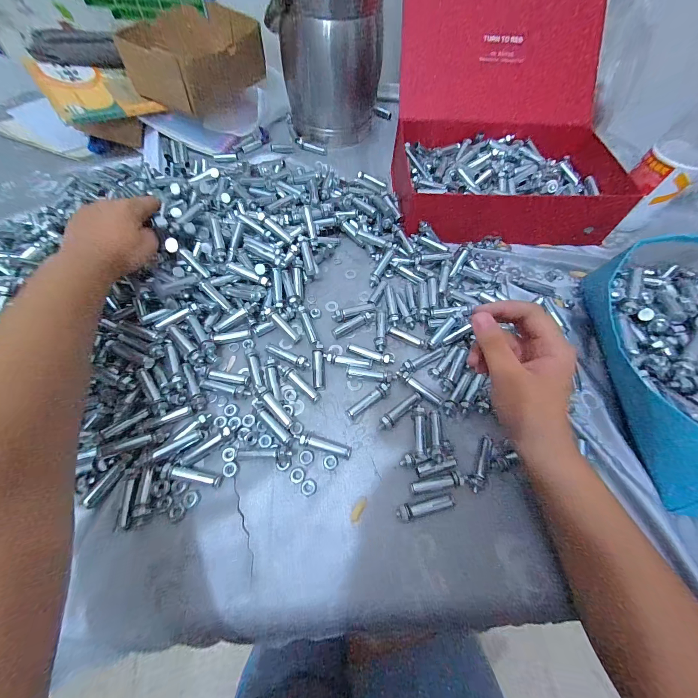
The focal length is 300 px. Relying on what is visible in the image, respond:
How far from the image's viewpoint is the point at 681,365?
26.2 cm

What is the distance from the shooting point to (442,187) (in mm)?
412

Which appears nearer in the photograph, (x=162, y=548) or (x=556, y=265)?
(x=162, y=548)

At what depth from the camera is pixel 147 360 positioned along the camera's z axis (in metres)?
0.311

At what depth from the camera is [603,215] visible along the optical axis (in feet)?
1.342

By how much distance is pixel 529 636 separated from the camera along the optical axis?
0.735 metres

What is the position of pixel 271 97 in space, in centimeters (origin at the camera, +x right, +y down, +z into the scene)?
(-14.1, -45.7, 55.1)

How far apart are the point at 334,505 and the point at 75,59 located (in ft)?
2.541

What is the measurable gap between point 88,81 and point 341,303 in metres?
0.559

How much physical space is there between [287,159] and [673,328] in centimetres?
55.0

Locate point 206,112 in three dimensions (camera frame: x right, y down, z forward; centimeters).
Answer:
(-24.1, -40.1, 51.3)

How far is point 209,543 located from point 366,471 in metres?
0.148

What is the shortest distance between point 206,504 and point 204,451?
0.046 metres

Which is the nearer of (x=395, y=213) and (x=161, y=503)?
(x=161, y=503)

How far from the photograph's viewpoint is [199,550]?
0.256 m

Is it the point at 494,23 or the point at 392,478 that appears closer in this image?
the point at 392,478

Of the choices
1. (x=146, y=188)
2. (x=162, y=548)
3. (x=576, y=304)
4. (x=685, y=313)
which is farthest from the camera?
(x=146, y=188)

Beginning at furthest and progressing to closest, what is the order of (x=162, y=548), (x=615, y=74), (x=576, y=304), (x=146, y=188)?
(x=615, y=74), (x=146, y=188), (x=576, y=304), (x=162, y=548)

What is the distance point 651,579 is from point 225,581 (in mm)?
313

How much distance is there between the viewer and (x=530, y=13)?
0.427m

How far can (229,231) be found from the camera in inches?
14.91

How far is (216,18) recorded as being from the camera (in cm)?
51.1

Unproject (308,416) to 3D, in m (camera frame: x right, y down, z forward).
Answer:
(-0.042, 0.070, 0.313)
